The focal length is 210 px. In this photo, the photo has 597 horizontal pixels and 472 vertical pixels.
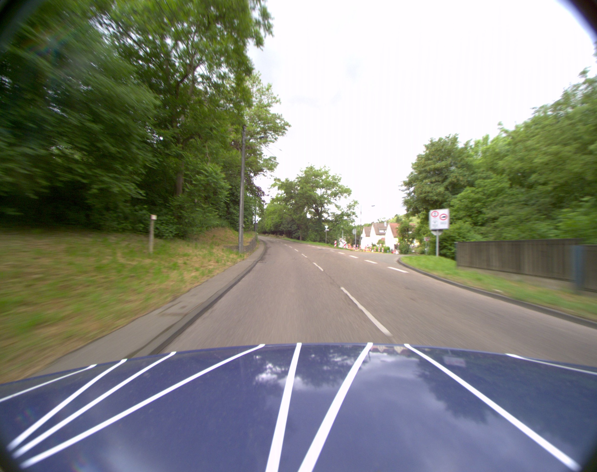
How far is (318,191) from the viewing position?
42577 millimetres

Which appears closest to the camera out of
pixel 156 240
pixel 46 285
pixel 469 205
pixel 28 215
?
pixel 46 285

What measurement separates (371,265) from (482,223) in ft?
52.8

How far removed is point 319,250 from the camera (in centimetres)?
2271

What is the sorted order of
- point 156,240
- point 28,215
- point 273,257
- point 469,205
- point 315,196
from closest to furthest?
point 28,215, point 156,240, point 273,257, point 469,205, point 315,196

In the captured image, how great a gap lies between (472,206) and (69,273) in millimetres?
27848

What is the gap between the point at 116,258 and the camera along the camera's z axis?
757 centimetres

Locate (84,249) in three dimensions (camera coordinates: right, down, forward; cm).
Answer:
(-727, 39, 708)

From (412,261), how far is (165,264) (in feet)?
44.9

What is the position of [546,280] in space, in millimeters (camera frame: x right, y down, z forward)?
(6184, 1048, 5258)

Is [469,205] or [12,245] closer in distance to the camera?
[12,245]

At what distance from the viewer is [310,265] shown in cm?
1204

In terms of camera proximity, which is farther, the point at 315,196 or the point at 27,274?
the point at 315,196

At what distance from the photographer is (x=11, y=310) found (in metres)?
3.57

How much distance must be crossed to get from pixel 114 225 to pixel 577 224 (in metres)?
21.0

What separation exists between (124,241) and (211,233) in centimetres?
917

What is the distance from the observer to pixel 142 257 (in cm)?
857

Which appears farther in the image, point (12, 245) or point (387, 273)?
point (387, 273)

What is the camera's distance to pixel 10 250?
5.41 metres

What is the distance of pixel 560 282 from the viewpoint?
494 centimetres

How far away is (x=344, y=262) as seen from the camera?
521 inches

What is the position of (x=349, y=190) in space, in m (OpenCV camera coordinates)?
(9.80, -9.51, 41.58)

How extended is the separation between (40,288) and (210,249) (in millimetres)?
9156
